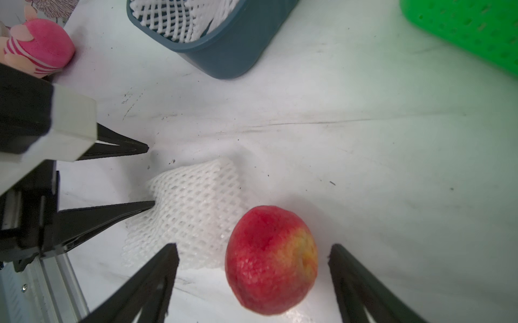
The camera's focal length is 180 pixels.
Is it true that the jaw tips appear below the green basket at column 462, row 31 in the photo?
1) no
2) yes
2
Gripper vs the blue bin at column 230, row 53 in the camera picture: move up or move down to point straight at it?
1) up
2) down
1
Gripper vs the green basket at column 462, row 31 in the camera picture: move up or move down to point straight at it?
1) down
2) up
2
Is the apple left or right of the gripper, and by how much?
Right 0.008 m
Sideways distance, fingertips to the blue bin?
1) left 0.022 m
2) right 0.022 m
1
